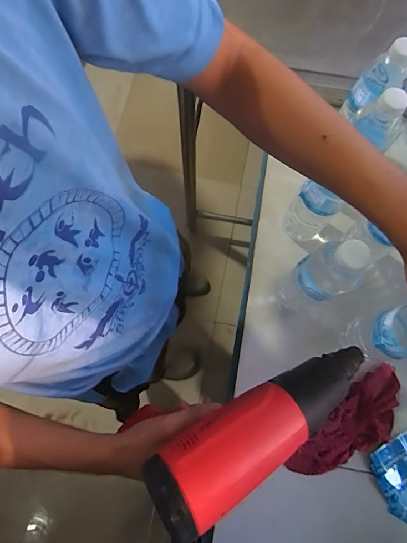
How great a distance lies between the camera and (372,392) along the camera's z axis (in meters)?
0.511

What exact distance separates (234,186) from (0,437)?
1.409 metres

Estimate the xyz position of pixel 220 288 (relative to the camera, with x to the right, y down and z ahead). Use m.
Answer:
(0.072, 0.067, 1.498)

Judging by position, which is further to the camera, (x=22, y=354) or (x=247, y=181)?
(x=247, y=181)

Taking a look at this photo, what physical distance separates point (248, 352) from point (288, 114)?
0.341 metres

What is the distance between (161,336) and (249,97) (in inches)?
13.94

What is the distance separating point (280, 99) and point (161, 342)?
1.243ft

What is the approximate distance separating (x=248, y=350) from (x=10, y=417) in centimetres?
31.2

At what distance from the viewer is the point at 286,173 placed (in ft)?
1.959

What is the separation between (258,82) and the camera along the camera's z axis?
307mm

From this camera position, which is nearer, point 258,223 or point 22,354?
point 22,354

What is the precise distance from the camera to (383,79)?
1.669 feet

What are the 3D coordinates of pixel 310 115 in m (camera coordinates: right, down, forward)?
(0.094, -0.138, 0.302)

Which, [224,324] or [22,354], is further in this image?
[224,324]

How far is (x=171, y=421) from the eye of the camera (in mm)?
367

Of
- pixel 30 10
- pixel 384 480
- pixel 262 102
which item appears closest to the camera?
pixel 30 10

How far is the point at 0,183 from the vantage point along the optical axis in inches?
7.66

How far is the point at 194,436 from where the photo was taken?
12.73 inches

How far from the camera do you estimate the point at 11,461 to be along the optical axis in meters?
0.360

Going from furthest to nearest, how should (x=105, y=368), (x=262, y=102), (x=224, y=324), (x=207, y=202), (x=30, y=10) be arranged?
(x=207, y=202) → (x=224, y=324) → (x=105, y=368) → (x=262, y=102) → (x=30, y=10)

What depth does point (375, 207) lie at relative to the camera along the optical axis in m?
0.306

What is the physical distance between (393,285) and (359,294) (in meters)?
0.057

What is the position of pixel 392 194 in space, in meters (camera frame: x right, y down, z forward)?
(0.160, -0.066, 0.294)
